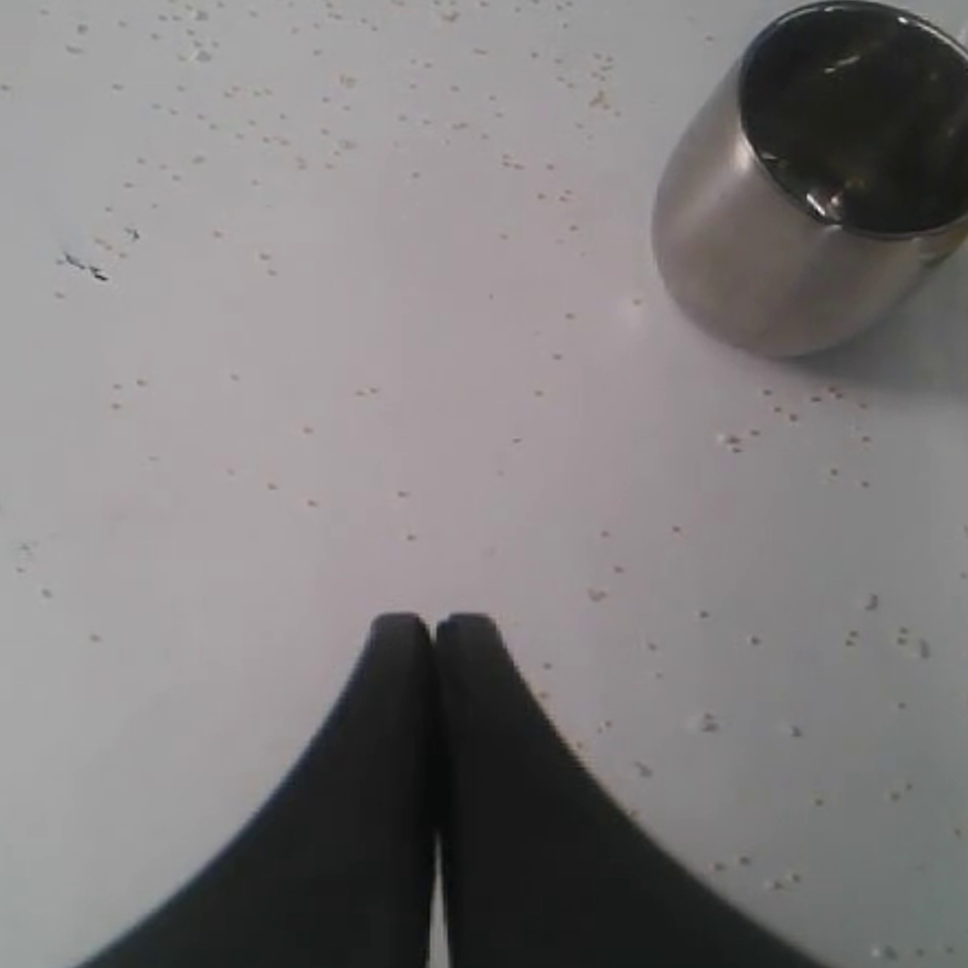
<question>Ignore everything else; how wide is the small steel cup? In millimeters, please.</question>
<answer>Somewhere near 63 mm.</answer>
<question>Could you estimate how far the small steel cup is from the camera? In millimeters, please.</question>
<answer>Roughly 297 mm from the viewpoint.</answer>
